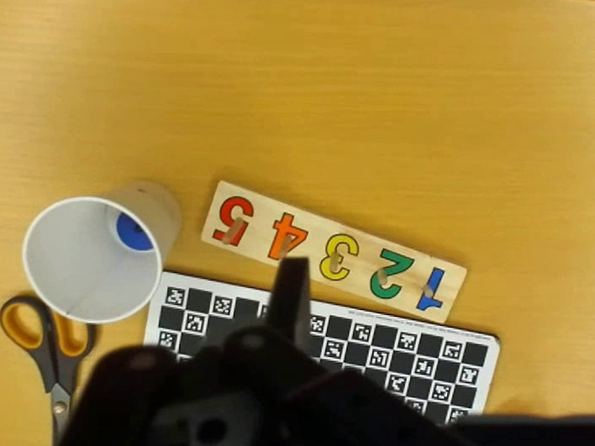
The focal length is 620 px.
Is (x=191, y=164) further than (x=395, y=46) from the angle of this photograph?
Yes

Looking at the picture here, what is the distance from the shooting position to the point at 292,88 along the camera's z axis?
0.478 meters

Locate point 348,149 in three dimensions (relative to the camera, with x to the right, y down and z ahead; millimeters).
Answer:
(41, -59, 487)

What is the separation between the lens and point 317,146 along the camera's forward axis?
48.9cm

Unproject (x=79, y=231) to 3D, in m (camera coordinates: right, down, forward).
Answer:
(-0.159, 0.006, 0.473)

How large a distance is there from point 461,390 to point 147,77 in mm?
368

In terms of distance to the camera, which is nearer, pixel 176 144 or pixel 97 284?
pixel 97 284

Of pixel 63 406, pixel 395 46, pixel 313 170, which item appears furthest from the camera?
pixel 63 406

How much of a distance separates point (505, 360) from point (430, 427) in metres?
0.479

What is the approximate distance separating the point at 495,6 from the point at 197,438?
0.418 meters

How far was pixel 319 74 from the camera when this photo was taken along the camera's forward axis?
472 millimetres

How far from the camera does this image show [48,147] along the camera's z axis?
51.2cm

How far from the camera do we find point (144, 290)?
0.462 metres

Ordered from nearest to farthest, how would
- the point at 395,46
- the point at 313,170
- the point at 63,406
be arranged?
the point at 395,46 → the point at 313,170 → the point at 63,406

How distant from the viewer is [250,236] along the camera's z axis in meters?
0.507

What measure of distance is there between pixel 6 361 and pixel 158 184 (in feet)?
0.707

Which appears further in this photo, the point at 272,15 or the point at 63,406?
the point at 63,406

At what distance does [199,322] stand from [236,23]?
0.809 feet

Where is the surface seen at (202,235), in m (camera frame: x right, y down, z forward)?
(-0.076, 0.010, 0.512)

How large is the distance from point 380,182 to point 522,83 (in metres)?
0.135

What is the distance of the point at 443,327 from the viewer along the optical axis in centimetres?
51.7

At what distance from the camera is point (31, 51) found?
0.490 meters

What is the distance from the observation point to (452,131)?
474mm
